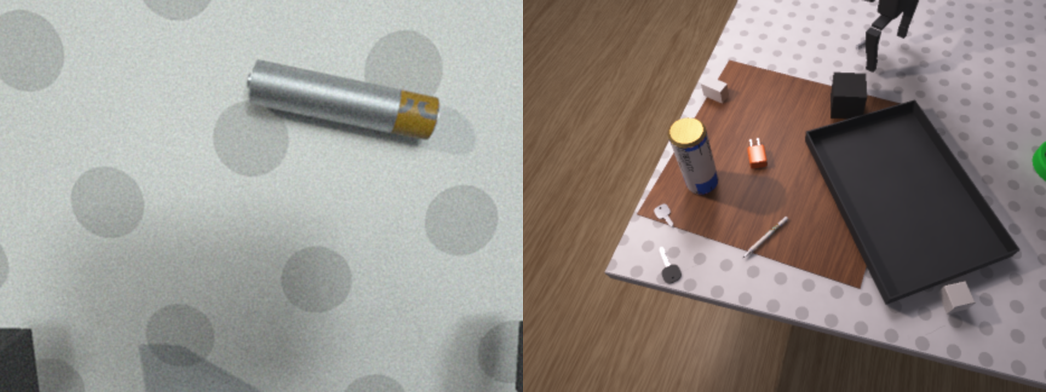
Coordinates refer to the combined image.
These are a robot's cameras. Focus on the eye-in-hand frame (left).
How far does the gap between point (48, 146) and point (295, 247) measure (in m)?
0.069

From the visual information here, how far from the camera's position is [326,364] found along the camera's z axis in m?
0.129

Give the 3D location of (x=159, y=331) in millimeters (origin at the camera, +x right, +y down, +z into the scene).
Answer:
(-28, 38, 133)

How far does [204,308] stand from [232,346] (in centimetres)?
1.4

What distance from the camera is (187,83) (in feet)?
0.386

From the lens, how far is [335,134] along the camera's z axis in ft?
0.379

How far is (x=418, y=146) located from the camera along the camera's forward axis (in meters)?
0.113

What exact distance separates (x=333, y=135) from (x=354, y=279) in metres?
0.040

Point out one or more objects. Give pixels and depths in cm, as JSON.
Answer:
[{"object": "battery", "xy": [342, 100], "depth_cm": 10.3}]

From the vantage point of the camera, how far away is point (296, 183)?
119 mm

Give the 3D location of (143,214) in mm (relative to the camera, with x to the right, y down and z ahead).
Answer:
(-31, 5, 127)

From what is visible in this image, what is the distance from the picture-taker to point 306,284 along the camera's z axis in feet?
0.410

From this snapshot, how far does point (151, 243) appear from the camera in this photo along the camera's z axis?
0.128m

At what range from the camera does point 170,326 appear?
5.22 inches
